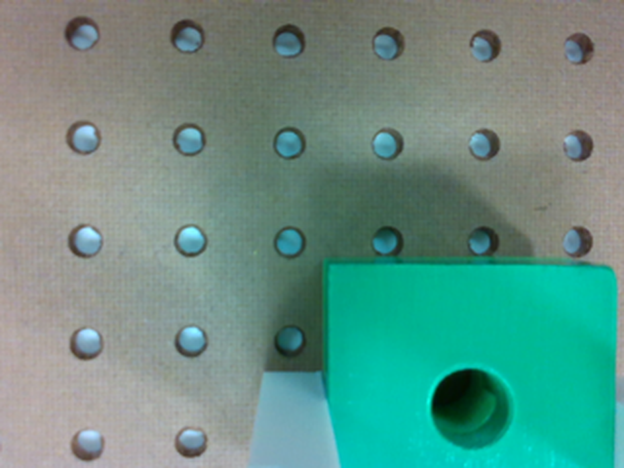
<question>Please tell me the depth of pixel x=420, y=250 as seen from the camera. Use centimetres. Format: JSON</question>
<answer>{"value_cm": 15.2}</answer>
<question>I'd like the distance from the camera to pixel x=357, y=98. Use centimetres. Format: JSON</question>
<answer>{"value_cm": 14.9}</answer>
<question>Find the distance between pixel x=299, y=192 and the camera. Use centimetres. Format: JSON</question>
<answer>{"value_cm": 14.8}</answer>
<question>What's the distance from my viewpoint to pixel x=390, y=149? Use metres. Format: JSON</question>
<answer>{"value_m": 0.153}</answer>
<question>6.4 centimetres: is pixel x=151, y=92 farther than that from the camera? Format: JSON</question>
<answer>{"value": true}</answer>
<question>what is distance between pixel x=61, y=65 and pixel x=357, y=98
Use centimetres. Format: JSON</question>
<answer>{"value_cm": 7.1}</answer>
